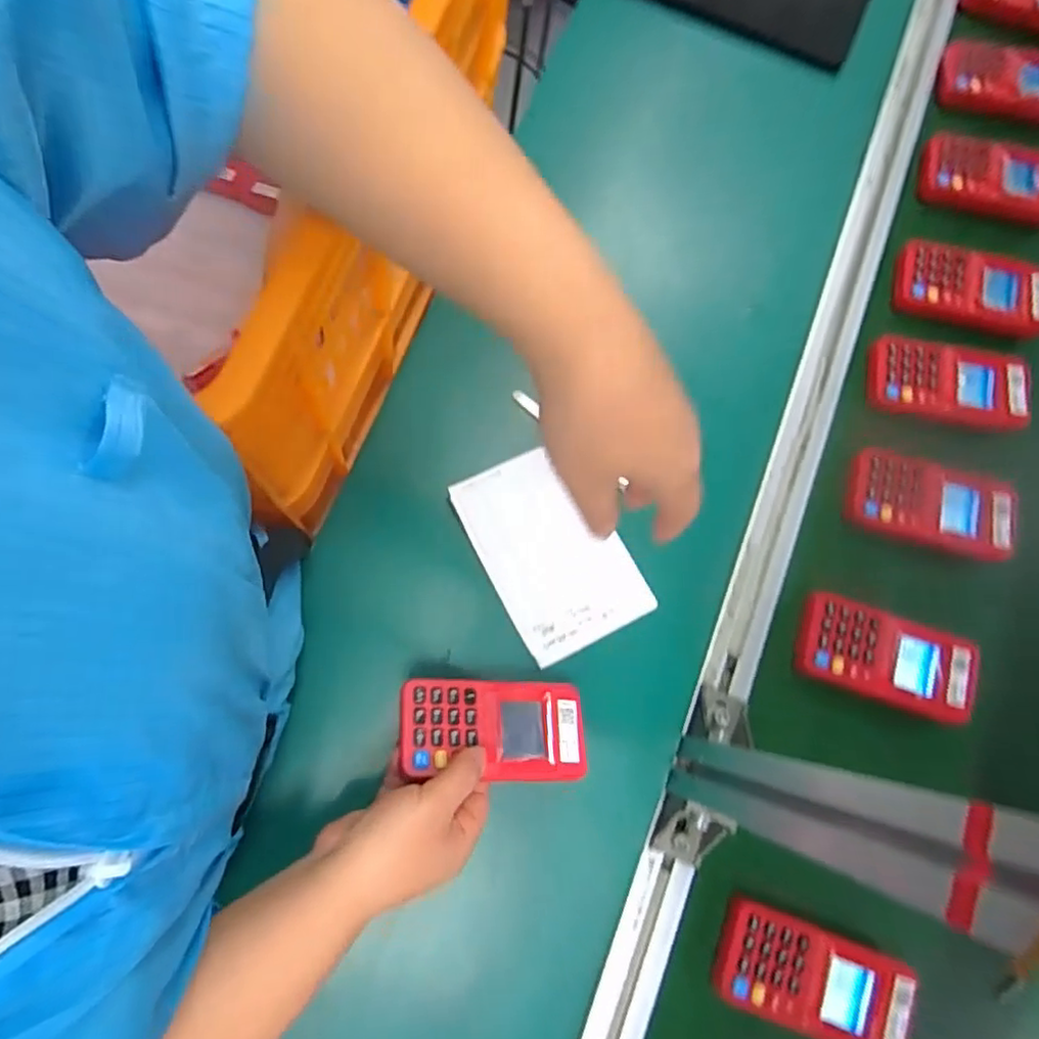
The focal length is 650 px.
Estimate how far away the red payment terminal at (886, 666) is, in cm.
47.6
